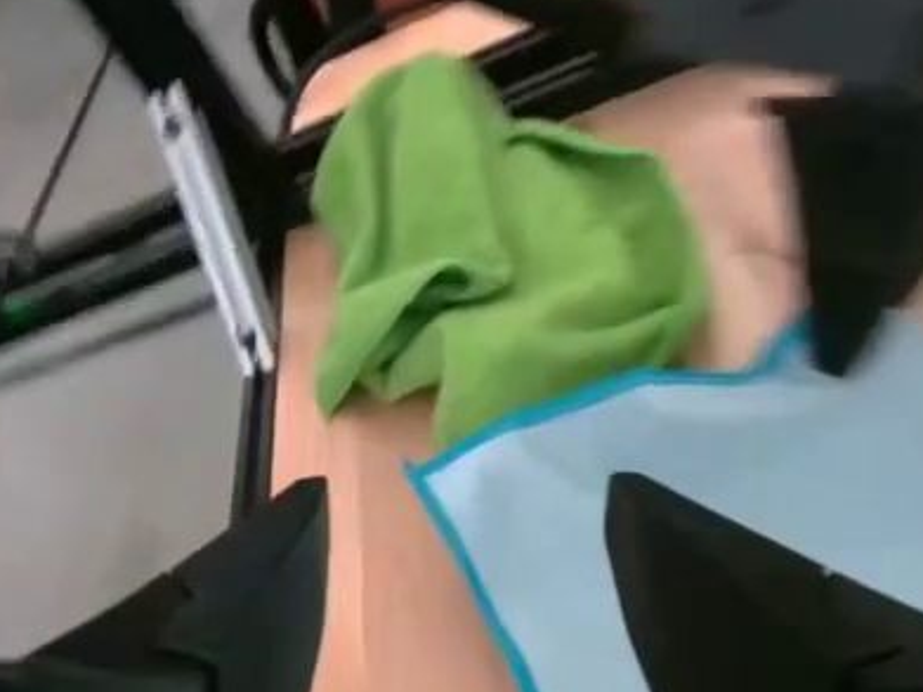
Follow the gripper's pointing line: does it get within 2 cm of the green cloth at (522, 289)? nope
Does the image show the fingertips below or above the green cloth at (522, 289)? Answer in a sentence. In the image, the fingertips are below the green cloth at (522, 289).
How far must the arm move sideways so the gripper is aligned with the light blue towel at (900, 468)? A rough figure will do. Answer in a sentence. The off-center distance of the light blue towel from the gripper centerline is 15 cm to the right.
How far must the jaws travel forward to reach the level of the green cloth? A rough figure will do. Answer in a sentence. Moving straight along its axis, the tool tip reaches the level of the green cloth after 21 cm.
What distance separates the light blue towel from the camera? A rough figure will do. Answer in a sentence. The depth of the light blue towel is 24 cm.
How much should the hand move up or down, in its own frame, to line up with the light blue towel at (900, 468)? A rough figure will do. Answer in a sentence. The up/down move of the end effector in its own frame that lines it up with the light blue towel at (900, 468) is 6 cm down.
